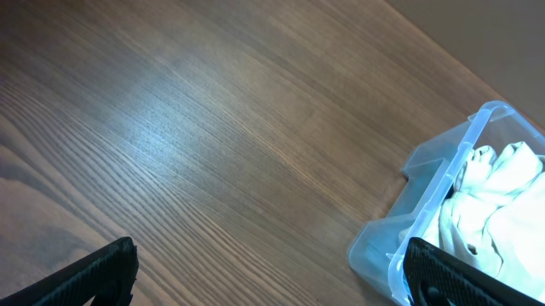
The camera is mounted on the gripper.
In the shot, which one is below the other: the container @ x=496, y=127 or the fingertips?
the fingertips
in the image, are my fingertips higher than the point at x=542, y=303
yes
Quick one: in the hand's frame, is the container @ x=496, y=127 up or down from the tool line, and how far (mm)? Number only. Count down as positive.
53
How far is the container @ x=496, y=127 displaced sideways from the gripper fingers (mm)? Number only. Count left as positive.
-288
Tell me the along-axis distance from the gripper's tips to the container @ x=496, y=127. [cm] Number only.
26.0
